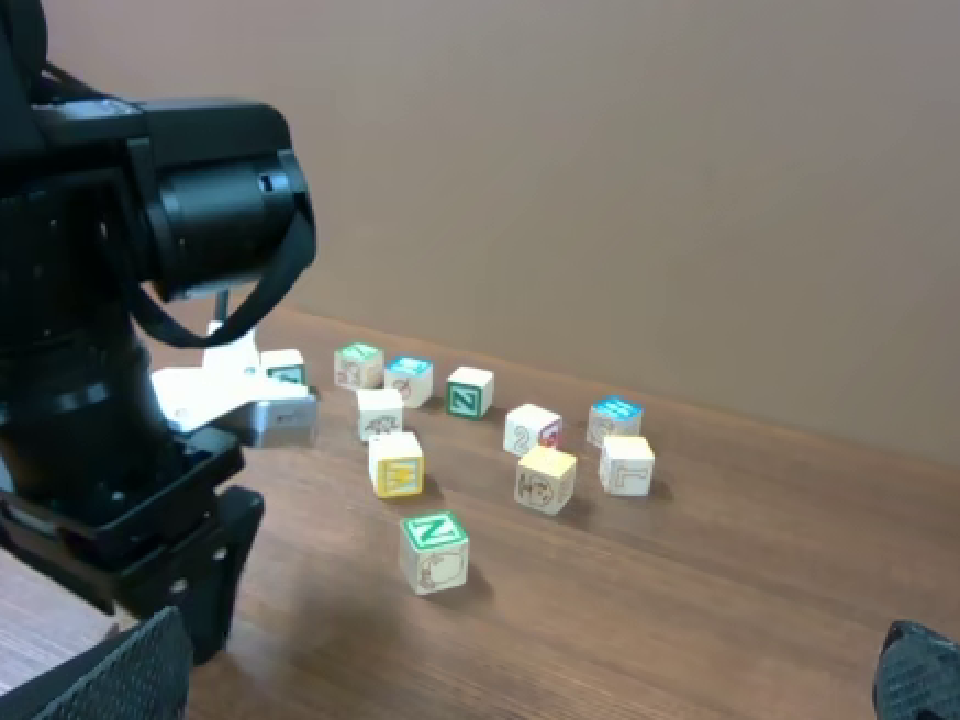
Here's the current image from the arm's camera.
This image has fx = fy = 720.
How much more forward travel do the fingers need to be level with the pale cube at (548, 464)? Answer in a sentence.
That'd be 327 mm.

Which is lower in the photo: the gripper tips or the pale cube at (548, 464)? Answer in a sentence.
In the photo, the gripper tips appear lower than the pale cube at (548, 464).

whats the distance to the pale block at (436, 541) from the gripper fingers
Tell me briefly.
Close to 286 mm.

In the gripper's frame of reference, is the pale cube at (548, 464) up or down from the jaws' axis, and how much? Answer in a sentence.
In the tool frame, the vertical correction needed to align with the pale cube at (548, 464) is 161 mm down.

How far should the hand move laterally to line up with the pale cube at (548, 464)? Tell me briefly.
7 mm to the right, approximately.

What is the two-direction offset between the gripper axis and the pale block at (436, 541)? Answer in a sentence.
It's 53 mm to the left and 154 mm down in the gripper's frame.

